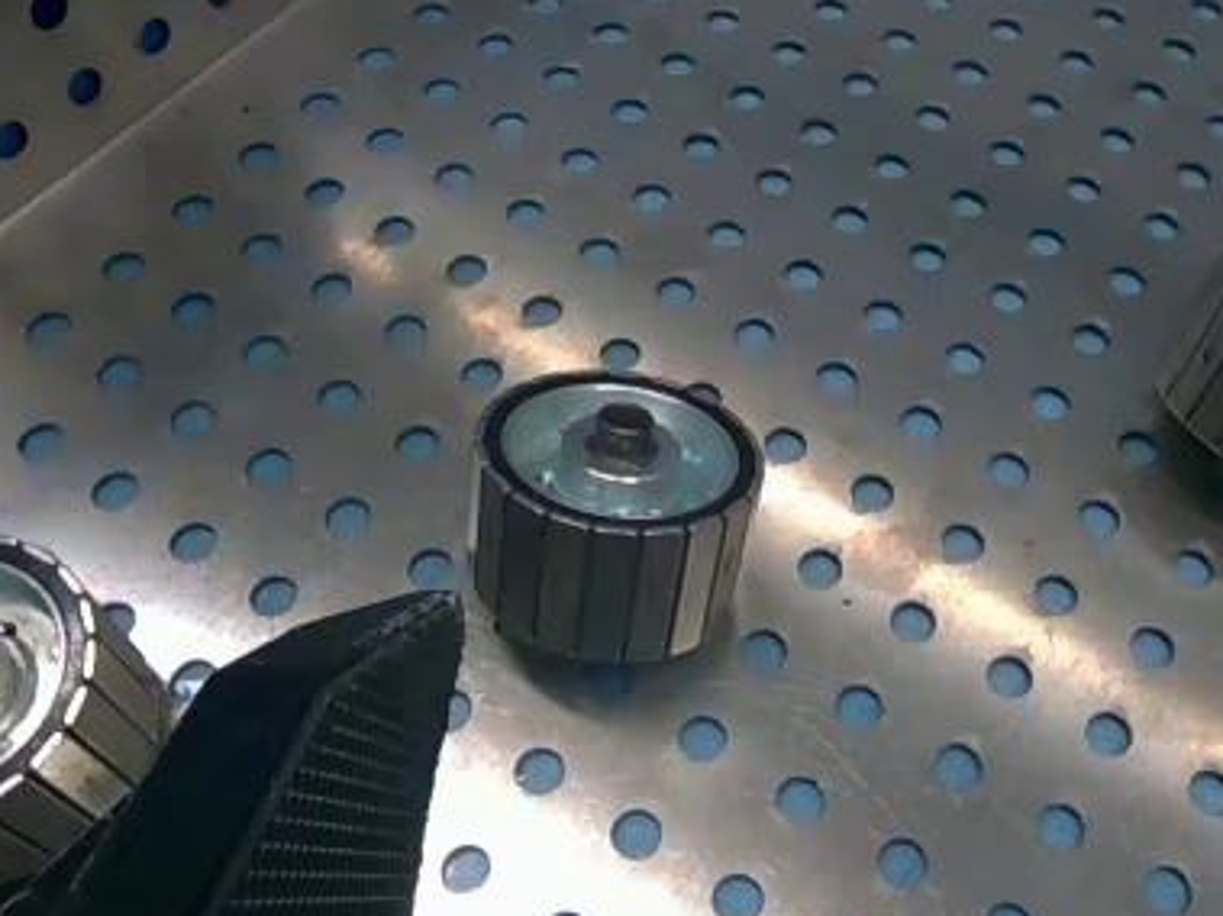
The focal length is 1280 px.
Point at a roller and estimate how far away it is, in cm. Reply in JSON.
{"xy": [614, 520], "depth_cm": 16.1}
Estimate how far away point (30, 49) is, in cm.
21.1
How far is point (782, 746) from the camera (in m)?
0.18
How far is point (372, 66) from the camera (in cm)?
25.2
